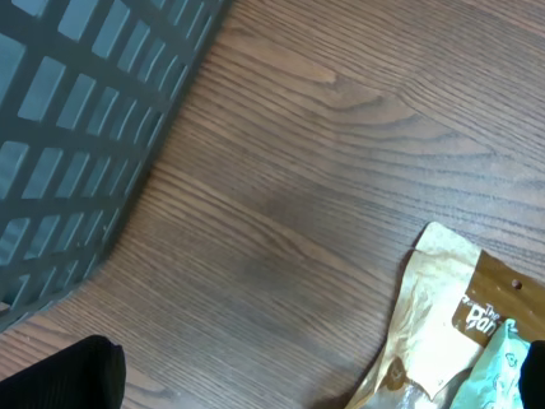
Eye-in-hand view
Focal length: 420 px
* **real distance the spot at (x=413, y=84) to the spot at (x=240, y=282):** 0.20 m.
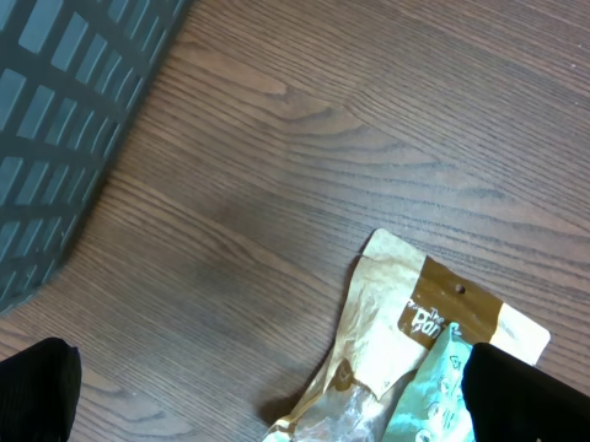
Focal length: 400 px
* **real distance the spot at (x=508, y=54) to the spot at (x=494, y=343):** 0.22 m.
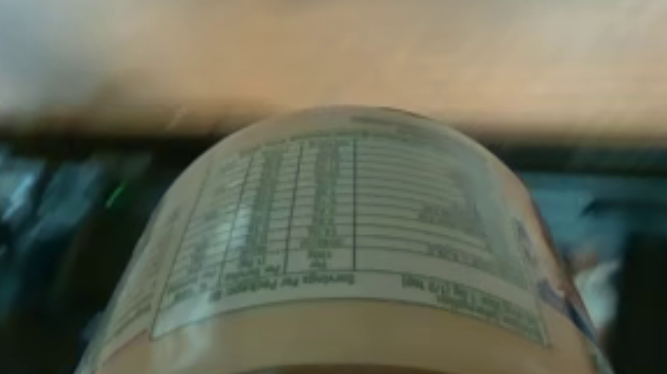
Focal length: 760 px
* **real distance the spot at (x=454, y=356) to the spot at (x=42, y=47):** 0.31 m.
